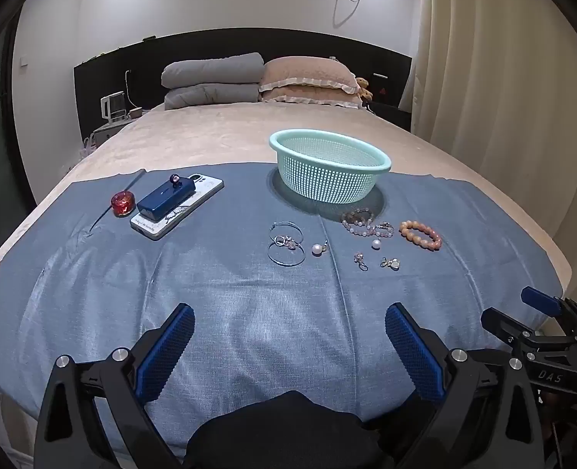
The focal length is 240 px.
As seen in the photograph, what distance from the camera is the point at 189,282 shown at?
23.4 centimetres

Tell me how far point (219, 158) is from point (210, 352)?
0.424m

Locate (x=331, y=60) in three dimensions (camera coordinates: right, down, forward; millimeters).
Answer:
(306, -1227, 1327)

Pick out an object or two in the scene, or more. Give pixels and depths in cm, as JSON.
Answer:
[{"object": "blue cloth", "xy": [251, 296], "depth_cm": 23.1}, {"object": "bed", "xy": [220, 135], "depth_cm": 65.3}]

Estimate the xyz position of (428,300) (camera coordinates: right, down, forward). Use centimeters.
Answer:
(16.6, 7.7, 23.7)

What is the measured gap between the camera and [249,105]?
1139 mm

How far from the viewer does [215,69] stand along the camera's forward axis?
1106 mm

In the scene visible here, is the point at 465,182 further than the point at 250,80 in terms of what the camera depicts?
No

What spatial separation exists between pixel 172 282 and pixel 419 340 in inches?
9.29

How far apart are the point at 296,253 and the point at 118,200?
309mm

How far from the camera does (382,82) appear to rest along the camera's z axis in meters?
1.636

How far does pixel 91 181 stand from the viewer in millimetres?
415

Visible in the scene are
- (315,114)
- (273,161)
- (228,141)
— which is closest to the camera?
(273,161)

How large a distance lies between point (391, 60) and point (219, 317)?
2.295 metres

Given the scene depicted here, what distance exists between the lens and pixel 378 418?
0.157m

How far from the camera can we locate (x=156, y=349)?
67mm

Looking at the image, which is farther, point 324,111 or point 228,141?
point 324,111

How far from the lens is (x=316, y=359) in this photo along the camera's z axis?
0.625 ft
